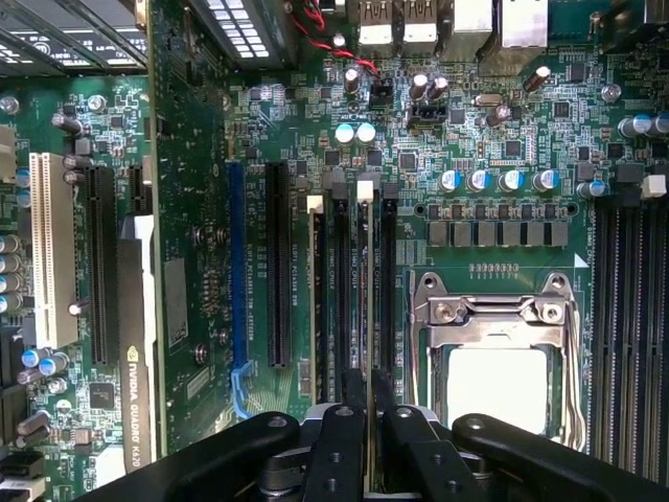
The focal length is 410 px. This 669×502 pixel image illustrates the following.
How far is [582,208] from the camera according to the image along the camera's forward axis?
0.591ft

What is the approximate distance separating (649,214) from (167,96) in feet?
0.645

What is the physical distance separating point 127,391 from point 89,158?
12.1 cm

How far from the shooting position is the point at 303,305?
7.44 inches

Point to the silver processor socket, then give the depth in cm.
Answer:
(497, 351), 17.9 cm

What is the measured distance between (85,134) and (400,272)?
0.159m

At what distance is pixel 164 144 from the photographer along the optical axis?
0.121 metres

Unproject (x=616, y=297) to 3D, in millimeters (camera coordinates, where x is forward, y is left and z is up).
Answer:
(181, -125, -19)

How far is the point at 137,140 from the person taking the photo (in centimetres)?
18.9

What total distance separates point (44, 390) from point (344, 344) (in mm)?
147

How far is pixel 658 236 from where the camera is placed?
0.583 ft

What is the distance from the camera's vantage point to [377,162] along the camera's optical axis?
18.3cm

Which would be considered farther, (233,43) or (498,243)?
(498,243)

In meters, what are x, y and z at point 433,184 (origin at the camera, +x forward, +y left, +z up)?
(0.183, -0.044, 0.032)

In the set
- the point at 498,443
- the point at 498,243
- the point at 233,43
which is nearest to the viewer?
the point at 498,443

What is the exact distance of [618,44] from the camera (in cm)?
16.9

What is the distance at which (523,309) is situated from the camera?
0.180 meters

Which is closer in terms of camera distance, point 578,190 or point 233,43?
point 233,43
